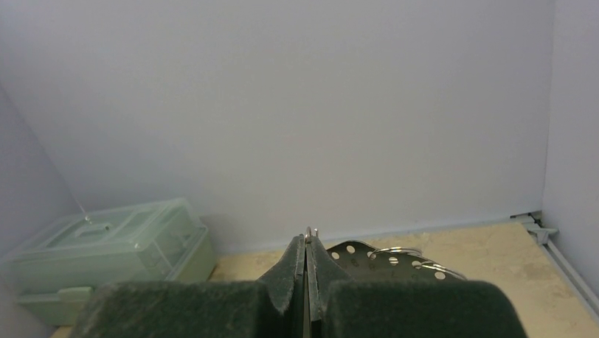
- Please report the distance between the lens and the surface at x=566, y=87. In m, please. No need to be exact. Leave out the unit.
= 0.54
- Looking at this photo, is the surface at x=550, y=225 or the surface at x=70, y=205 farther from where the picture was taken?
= surface at x=70, y=205
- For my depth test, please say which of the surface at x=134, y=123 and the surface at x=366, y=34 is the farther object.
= surface at x=134, y=123
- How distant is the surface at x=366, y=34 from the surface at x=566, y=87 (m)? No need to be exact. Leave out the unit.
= 0.36
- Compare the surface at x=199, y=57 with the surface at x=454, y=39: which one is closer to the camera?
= surface at x=454, y=39
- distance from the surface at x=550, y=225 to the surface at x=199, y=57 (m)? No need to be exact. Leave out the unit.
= 0.84
